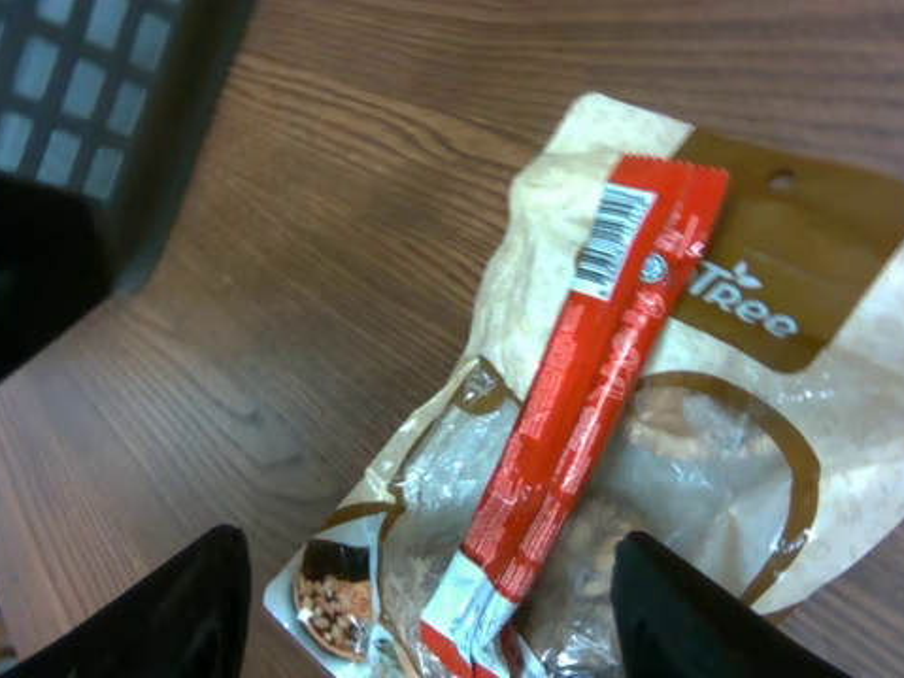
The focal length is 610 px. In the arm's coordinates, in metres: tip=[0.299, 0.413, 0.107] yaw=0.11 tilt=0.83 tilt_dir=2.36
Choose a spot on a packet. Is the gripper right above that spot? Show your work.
Packet: pixel (846, 372)
Going straight down, the gripper lands at: (623, 509)
Gap right in the picture: about 0.055 m
Gap up in the picture: about 0.034 m
Picture right, in the arm's axes = (cos(yaw), sin(yaw)) = (cos(0.11), sin(0.11)) = (0.994, 0.110)
Picture up, in the arm's axes = (-sin(yaw), cos(yaw)) = (-0.110, 0.994)
Move = gap right * picture right + gap up * picture up = 0.055 * (0.994, 0.110) + 0.034 * (-0.110, 0.994) = (0.051, 0.040) m
Goal = tip + move = (0.299, 0.413) + (0.051, 0.040) = (0.350, 0.453) m
Length of the move = sqrt(0.051^2 + 0.040^2) = 0.065 m
Lined up (within 0.02 m)? 0.065 >= 0.02, so no
